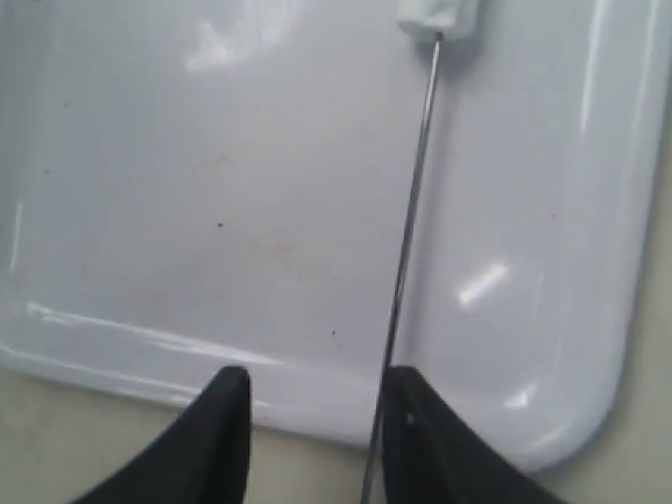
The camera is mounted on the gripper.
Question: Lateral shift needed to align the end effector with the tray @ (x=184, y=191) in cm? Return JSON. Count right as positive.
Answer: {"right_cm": -4.1}

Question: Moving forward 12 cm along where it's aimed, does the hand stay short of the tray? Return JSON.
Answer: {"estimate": false}

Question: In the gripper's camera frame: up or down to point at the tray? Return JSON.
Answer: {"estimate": "up"}

